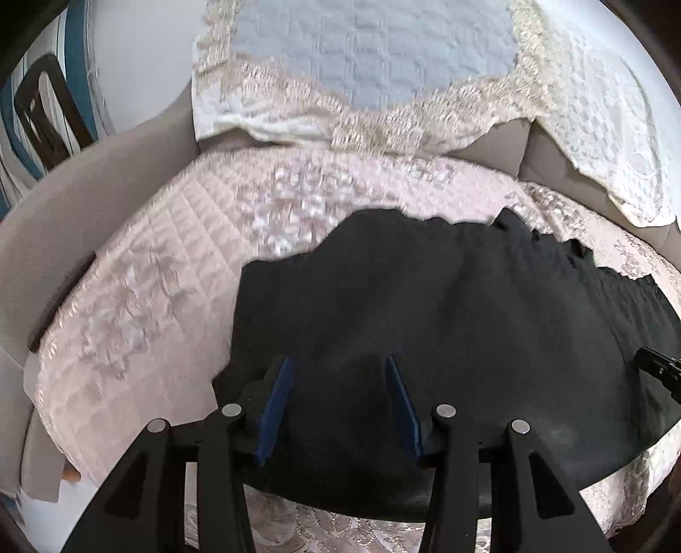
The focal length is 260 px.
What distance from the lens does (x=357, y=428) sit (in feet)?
0.362

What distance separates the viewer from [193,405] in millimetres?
134

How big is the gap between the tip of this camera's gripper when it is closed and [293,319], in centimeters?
3.9

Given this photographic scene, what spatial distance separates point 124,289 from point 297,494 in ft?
0.756

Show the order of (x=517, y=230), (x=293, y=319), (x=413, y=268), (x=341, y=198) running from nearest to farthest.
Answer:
1. (x=293, y=319)
2. (x=413, y=268)
3. (x=517, y=230)
4. (x=341, y=198)

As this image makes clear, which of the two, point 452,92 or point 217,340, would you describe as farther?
point 452,92

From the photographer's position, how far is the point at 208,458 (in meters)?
0.053

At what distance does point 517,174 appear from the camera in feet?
1.462

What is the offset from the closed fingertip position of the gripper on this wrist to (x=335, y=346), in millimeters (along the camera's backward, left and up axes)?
(-8, 0, 5)

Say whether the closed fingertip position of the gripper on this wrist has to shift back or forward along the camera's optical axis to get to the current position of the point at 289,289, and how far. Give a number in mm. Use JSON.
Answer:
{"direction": "forward", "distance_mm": 39}

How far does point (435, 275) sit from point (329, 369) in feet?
0.322

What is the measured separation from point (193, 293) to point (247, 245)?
0.226 ft

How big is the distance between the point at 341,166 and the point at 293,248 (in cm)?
20.1

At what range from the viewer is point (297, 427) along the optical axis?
0.111 m

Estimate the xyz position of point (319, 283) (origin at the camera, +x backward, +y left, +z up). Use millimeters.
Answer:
(-171, 11, 6)

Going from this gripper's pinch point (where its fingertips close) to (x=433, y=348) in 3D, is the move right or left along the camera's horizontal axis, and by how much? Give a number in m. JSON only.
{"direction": "right", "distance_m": 0.054}

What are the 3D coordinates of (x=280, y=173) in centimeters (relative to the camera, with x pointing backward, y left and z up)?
(-33.8, 7.9, 16.7)

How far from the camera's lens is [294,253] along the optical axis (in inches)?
8.92

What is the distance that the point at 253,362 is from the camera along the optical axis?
137 mm

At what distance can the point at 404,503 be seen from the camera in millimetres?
86

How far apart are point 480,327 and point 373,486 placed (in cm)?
10.9

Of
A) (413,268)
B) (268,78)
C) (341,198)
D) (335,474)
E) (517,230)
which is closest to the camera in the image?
(335,474)

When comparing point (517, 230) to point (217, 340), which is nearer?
point (217, 340)

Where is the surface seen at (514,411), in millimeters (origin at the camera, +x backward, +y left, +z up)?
(-104, -93, -63)

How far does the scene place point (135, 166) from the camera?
30.6 centimetres

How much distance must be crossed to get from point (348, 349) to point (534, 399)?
112 mm

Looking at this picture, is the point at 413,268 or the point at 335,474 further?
the point at 413,268
